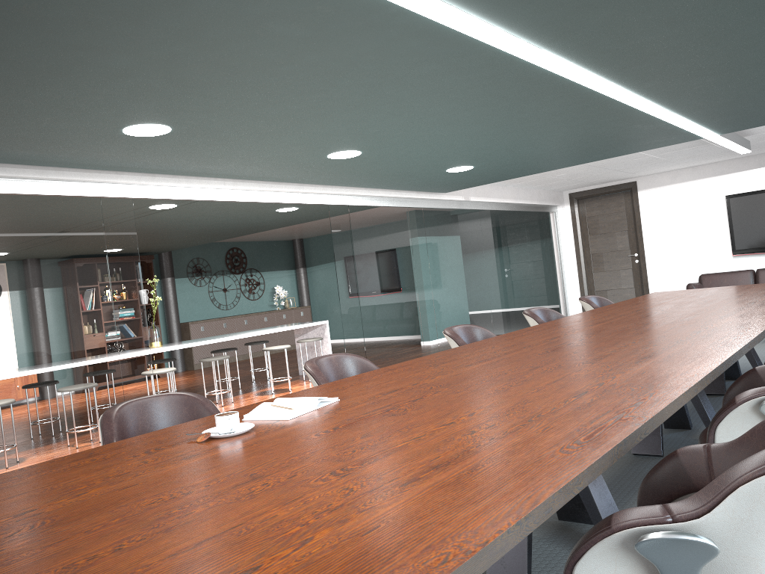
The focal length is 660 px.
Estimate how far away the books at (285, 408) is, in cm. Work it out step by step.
Opposite edges: (243, 420), (338, 398)
True size ~ 31.4 cm
Size in the image = sqrt((338 - 243)**2 + (420 - 398)**2) = 98 px
Distance from the camera = focal length * true size / size in the image = 660 * 31.4 / 98 = 211.5 cm
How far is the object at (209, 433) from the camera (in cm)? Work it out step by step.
Opposite edges: (186, 433), (234, 432)
True size ~ 13.3 cm
Size in the image = sqrt((234 - 186)**2 + (433 - 432)**2) = 48 px
Distance from the camera = focal length * true size / size in the image = 660 * 13.3 / 48 = 182.9 cm
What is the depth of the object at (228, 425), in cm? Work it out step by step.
Opposite edges: (204, 433), (252, 423)
True size ~ 13.9 cm
Size in the image = sqrt((252 - 204)**2 + (433 - 423)**2) = 49 px
Distance from the camera = focal length * true size / size in the image = 660 * 13.9 / 49 = 187.2 cm
